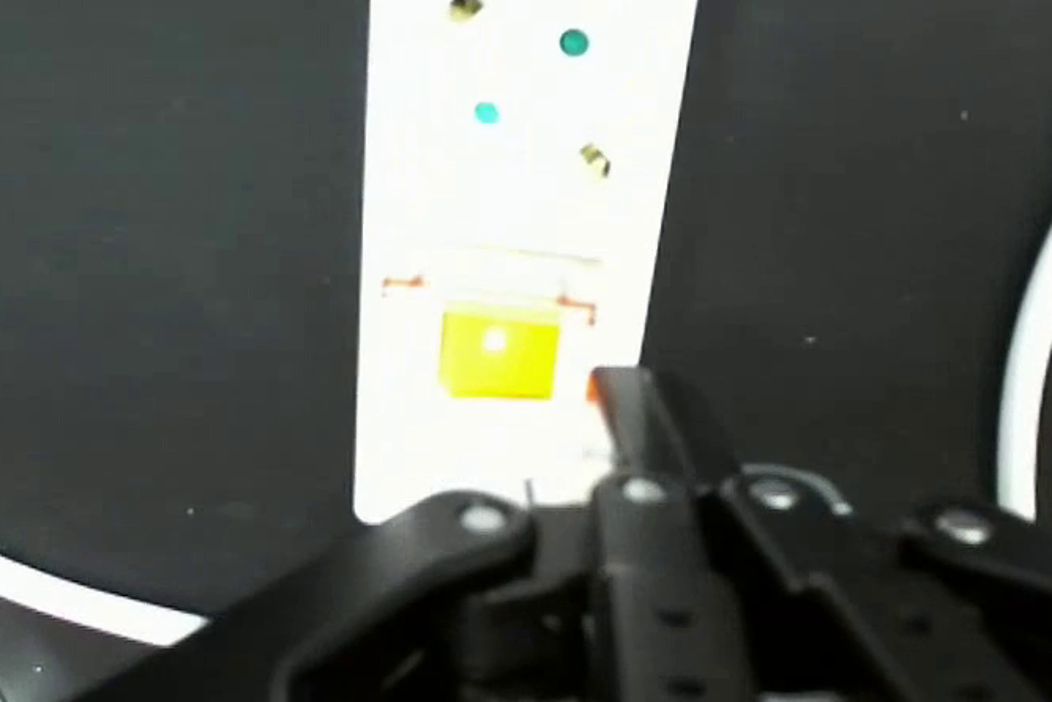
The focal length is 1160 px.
- How wide does the hand have to open to take the switch at (500, 355)? No need to be exact. Write numbers in words.
- Two centimetres.
- I need the actual distance from the black table at (52, 141) to the switch at (500, 355), not the on-screen one. No need to be exact. Write numbers in words.
- Eleven centimetres.
- I'd like the distance from the camera to the switch at (500, 355). No need to be exact. Write numbers in words.
- Twenty centimetres.
